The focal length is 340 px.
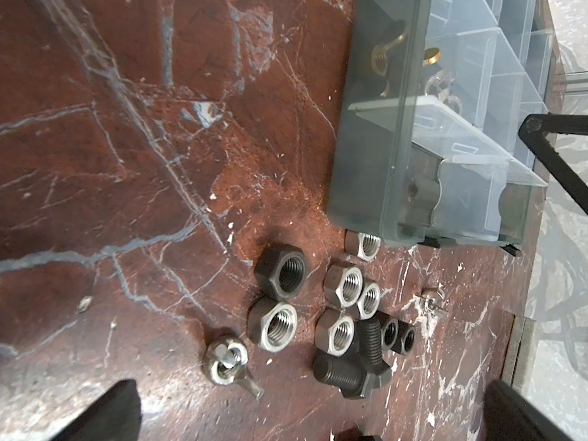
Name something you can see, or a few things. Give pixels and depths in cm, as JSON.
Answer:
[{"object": "screws", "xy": [343, 374], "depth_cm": 21.2}]

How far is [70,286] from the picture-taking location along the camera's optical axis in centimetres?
12.0

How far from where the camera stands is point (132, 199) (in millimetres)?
128

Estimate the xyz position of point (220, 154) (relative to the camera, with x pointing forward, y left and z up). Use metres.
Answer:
(0.150, 0.031, 0.027)

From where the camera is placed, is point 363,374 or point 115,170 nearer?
point 115,170

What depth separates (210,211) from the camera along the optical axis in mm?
151

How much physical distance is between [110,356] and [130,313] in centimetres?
1.5

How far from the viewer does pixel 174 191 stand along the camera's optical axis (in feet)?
0.454

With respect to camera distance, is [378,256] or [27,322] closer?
[27,322]

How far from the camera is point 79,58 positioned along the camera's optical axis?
111 mm

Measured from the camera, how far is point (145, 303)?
138mm

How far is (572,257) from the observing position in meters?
0.649

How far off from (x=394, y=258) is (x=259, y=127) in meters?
0.160

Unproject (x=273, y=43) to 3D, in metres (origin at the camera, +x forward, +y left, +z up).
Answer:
(0.160, 0.009, 0.079)

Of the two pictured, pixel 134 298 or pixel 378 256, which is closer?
pixel 134 298

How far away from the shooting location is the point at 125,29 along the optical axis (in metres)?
0.118

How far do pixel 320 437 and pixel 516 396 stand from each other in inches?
7.17

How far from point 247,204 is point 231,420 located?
10.2 cm
